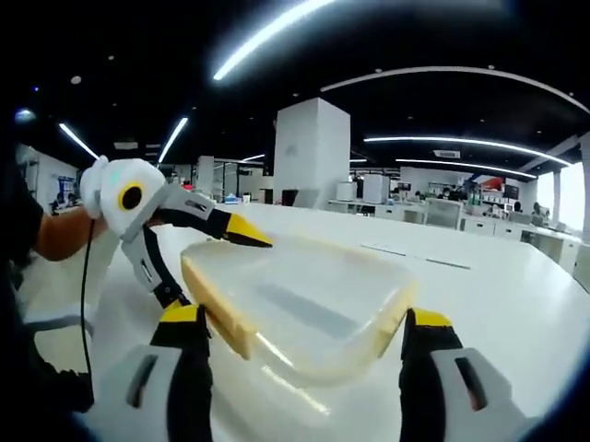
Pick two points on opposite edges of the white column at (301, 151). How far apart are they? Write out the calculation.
Actual span ≈ 133.4 cm
Edge pixels: (274, 150), (349, 154)
Apparent span = √((349 − 274)² + (154 − 150)²) = 75 px
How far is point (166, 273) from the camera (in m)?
0.147
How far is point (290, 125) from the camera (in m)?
3.070
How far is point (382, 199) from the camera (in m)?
2.299
